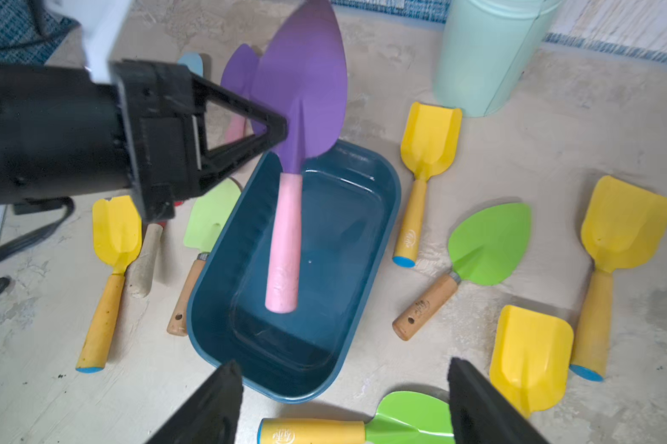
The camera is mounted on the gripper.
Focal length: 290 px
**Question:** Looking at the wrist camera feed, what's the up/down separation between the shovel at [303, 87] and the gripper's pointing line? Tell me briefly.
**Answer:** About 7.2 cm up.

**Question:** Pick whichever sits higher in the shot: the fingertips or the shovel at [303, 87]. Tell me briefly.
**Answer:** The shovel at [303, 87] is higher in the shot.

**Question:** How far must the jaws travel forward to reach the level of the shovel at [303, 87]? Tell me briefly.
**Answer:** Approximately 17.4 cm.

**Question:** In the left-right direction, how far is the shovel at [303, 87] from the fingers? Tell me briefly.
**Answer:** 3.1 cm to the left to line up with the shovel at [303, 87].

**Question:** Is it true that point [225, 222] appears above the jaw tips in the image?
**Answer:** Yes.

